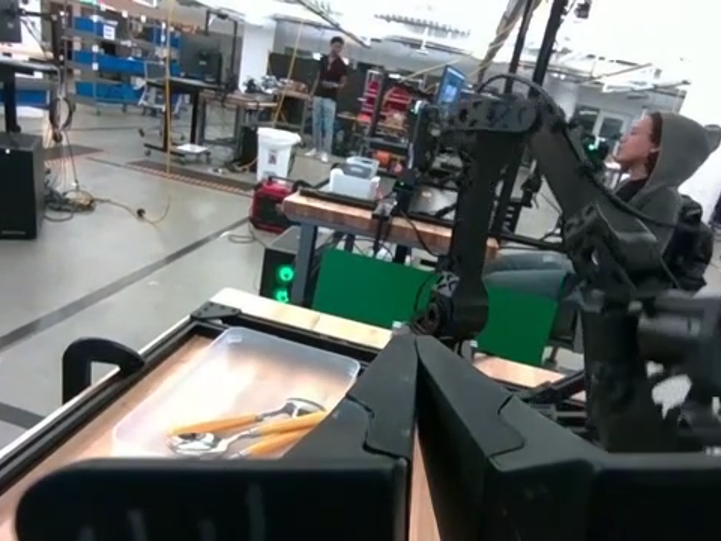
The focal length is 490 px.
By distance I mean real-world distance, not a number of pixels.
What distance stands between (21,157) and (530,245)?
118.27 inches

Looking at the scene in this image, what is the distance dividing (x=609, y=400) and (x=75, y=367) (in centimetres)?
61.4

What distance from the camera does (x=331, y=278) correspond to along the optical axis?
5.553 feet

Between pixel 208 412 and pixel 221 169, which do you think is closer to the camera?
pixel 208 412

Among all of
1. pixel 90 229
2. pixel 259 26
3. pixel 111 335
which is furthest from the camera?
pixel 259 26

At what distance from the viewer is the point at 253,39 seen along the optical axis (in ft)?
16.774

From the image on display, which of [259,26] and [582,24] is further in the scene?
[259,26]

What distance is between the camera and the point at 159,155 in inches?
220.42

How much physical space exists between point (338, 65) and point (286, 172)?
117.4 cm

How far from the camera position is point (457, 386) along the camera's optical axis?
78 millimetres

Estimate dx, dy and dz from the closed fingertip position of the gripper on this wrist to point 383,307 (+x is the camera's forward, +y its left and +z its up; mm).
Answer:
(1559, -68, -106)

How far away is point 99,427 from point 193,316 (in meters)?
0.252

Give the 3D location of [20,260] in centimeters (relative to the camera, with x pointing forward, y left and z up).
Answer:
(284.0, 197.5, 5.6)

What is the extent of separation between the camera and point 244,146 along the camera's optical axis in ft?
17.704

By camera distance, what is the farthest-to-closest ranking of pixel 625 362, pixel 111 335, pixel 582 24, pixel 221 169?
pixel 221 169
pixel 582 24
pixel 111 335
pixel 625 362

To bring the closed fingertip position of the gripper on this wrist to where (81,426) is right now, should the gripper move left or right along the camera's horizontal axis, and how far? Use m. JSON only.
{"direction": "left", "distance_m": 0.315}

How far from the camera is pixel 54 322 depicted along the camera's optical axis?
2323mm

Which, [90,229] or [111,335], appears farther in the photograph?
[90,229]

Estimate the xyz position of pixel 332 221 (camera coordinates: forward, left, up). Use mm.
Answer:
(1741, 98, 174)

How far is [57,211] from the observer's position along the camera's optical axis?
12.082 ft

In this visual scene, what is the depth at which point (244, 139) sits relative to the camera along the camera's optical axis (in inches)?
211.08

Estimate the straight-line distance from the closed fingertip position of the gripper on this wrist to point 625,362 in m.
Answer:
0.420

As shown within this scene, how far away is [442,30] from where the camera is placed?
466.8 cm

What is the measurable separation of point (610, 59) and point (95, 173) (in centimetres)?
507.1

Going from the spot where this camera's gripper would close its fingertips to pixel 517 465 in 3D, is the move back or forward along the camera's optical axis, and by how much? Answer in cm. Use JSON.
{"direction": "back", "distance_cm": 5.5}

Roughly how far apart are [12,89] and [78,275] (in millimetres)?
1831

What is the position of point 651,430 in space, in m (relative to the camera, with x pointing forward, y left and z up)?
(0.431, -0.264, -0.145)
